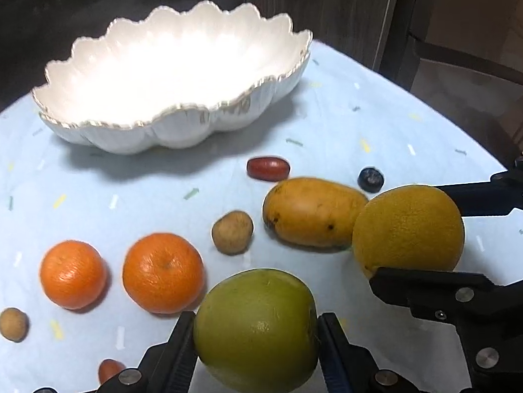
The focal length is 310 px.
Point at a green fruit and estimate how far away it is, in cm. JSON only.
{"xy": [257, 342], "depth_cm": 9.1}
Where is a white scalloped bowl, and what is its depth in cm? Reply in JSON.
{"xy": [171, 79], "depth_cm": 31.3}
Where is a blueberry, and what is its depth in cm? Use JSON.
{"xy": [370, 178], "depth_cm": 22.6}
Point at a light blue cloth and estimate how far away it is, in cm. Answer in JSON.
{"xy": [18, 192], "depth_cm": 22.7}
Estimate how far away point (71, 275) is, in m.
0.157
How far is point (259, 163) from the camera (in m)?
0.230
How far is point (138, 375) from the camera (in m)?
0.075
